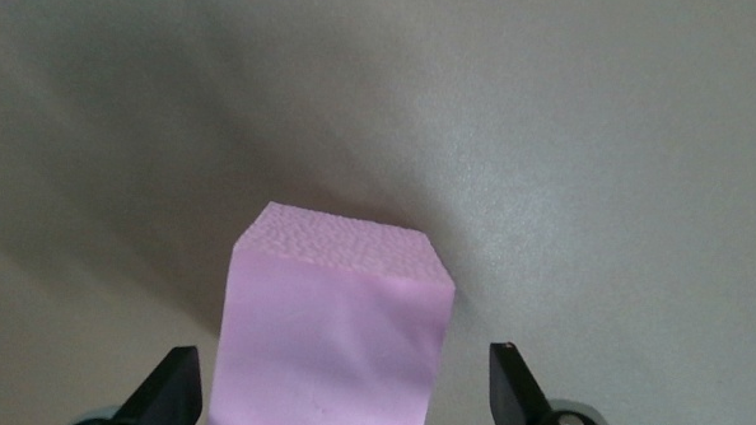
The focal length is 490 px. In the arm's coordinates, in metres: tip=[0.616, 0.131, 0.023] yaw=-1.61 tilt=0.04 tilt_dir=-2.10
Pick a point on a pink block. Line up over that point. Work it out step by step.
Pink block: pixel (331, 362)
Spot straight below the gripper: (345, 350)
Error right in the picture ≈ -0.003 m
Error up in the picture ≈ 0.014 m, after correcting for the viewing angle (in raw pixels, the point is below the landing spot)
Picture right, in the arm's axes = (cos(yaw), sin(yaw)) = (cos(-1.61), sin(-1.61)) = (-0.039, -0.999)
Picture up, in the arm's axes = (-sin(yaw), cos(yaw)) = (0.999, -0.039)
Move = error right × picture right + error up × picture up = -0.003 × (-0.039, -0.999) + 0.014 × (0.999, -0.039) = (0.014, 0.002) m
Target = tip + move = (0.616, 0.131) + (0.014, 0.002) = (0.630, 0.133) m
Distance to move = √(0.014² + 0.002²) = 0.014 m
Already lined up (within 0.02 m)? 0.014 < 0.02, so yes
